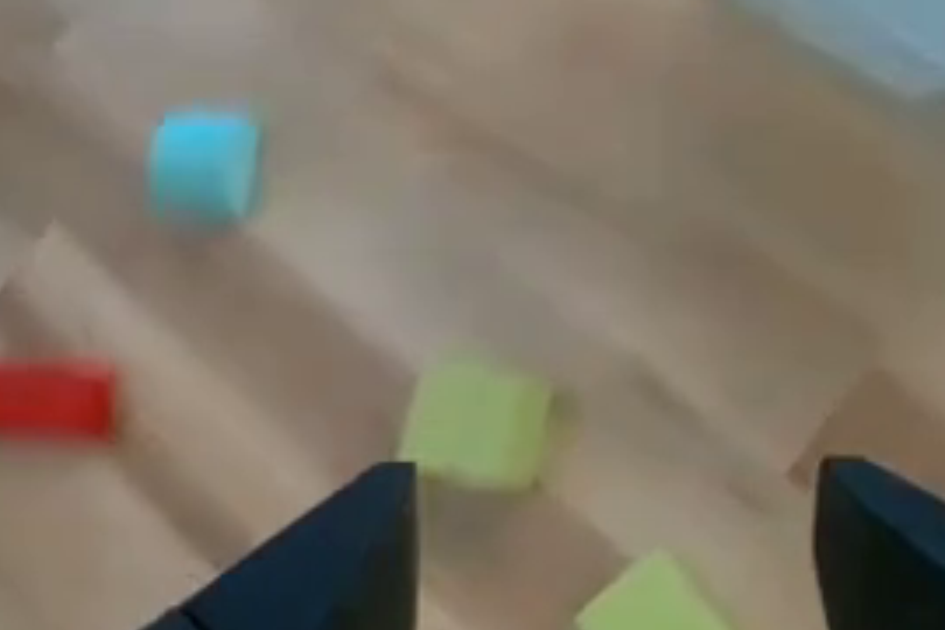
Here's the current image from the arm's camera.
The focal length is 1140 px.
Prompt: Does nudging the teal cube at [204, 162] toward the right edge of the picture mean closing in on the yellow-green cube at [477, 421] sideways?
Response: Yes

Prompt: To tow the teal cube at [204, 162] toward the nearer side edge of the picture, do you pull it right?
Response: No

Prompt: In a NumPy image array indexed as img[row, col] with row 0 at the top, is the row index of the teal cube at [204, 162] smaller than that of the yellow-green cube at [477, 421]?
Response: Yes

